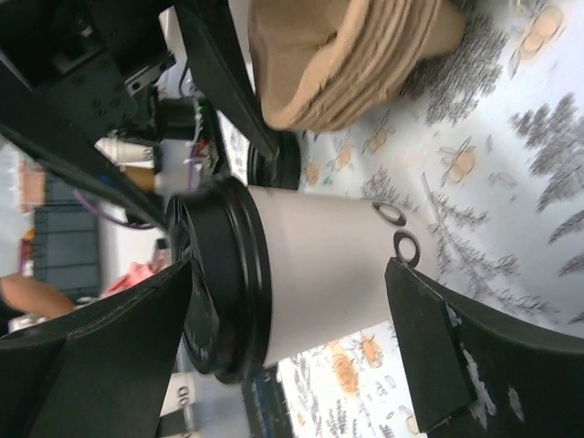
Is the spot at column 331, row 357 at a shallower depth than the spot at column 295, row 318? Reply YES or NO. NO
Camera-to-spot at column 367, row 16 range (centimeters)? approximately 11.9cm
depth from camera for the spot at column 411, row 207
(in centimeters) approximately 19.9cm
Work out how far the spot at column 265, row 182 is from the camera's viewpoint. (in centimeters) approximately 35.2cm
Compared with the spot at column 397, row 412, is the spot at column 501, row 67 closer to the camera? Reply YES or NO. YES
